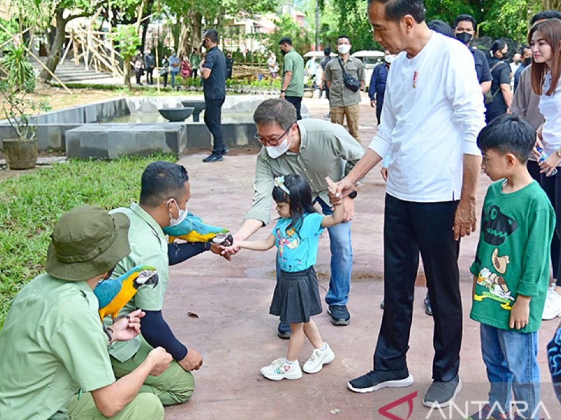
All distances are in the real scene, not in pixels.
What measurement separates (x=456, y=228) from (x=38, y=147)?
914 cm

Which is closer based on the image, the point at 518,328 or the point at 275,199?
the point at 518,328

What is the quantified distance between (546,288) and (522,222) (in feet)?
0.96

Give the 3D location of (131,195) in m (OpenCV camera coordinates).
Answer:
(-1.58, -0.16, 6.99)

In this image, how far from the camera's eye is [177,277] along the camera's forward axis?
5070 mm

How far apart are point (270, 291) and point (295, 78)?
6.68m

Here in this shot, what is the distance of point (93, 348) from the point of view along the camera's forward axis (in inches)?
85.9

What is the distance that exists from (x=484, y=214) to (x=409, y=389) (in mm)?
1018

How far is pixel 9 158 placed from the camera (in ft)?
30.3

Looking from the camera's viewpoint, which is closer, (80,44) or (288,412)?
(288,412)

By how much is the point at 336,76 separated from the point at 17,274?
6.60 metres

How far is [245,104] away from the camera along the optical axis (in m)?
17.5

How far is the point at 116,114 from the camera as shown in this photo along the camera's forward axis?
52.2ft

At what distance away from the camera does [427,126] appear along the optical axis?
9.73ft

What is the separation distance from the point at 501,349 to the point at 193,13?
26.3 m

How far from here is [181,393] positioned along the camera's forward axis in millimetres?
3215

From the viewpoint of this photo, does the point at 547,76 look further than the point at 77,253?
Yes

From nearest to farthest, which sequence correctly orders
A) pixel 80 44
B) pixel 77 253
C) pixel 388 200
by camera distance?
pixel 77 253
pixel 388 200
pixel 80 44

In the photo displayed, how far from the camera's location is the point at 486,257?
2849 mm

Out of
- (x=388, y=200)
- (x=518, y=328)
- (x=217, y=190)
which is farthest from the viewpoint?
(x=217, y=190)

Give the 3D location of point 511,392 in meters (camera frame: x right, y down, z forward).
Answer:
(1.00, 0.79, 2.89)

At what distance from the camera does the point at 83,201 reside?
267 inches

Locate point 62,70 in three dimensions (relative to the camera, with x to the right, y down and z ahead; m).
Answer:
(-9.64, -6.17, 29.00)
